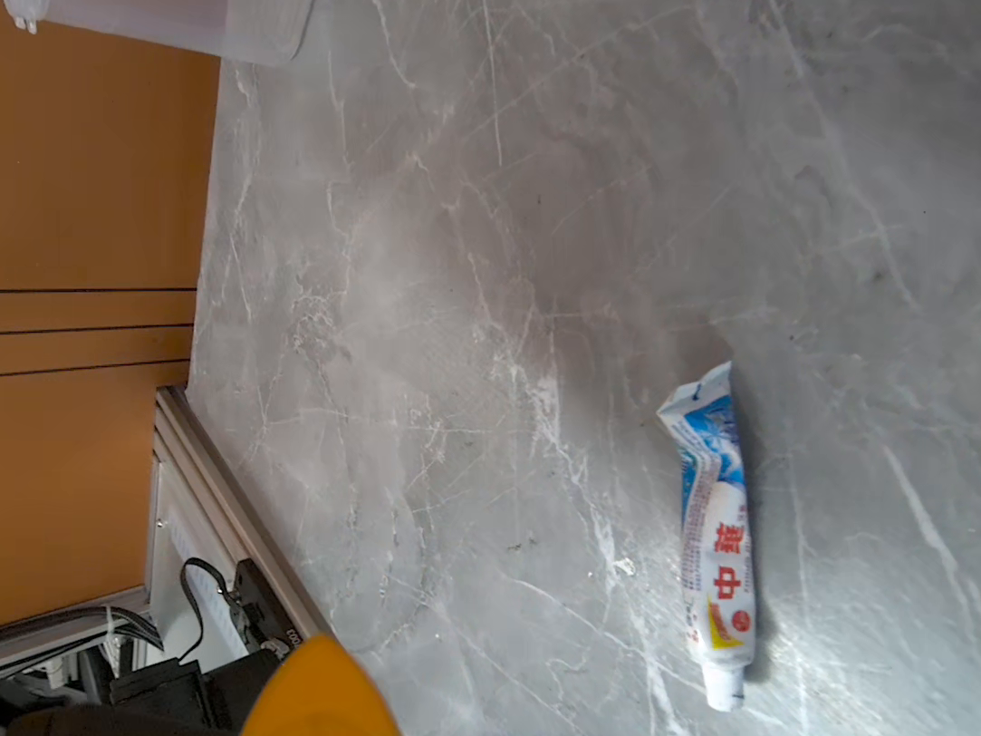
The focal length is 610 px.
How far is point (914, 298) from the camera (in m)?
0.16
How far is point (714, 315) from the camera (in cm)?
19.4
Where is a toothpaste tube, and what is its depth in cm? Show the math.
Position in the image: (695, 411)
Edge pixels: (693, 383), (734, 708)
Size in the image = sqrt((734 - 693)**2 + (708 - 383)**2) = 328 px
Real size ~ 9.7 cm
Depth = focal length * real size / size in the image = 610 * 9.7 / 328 = 18.0 cm
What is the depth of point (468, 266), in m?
0.27
